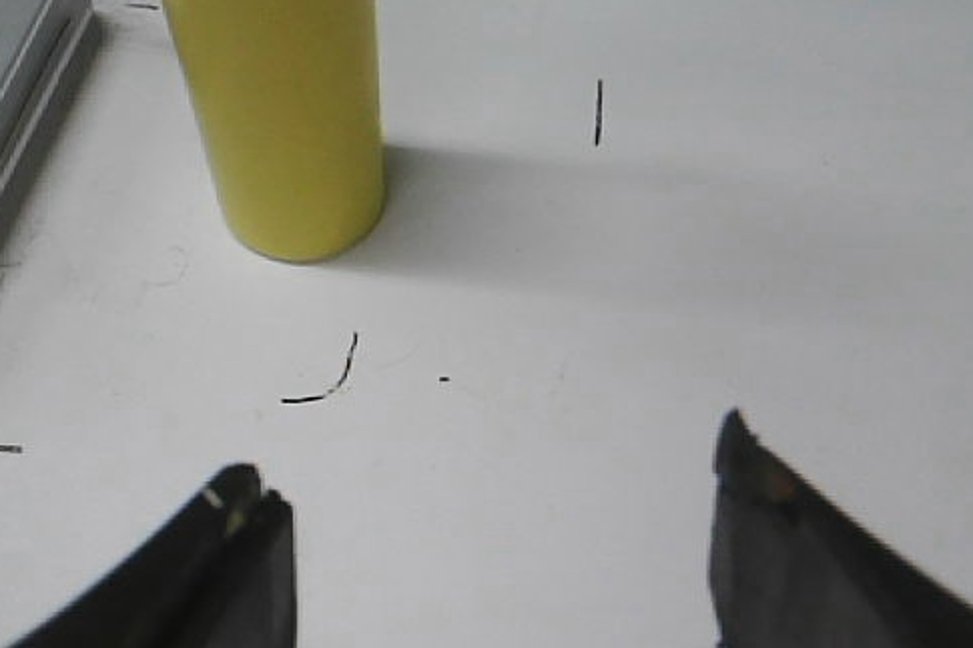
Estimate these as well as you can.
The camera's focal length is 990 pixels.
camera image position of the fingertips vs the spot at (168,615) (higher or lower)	Higher.
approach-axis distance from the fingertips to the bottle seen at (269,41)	186 mm.
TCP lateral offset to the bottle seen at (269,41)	Left: 63 mm.
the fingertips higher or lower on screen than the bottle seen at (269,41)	Lower.
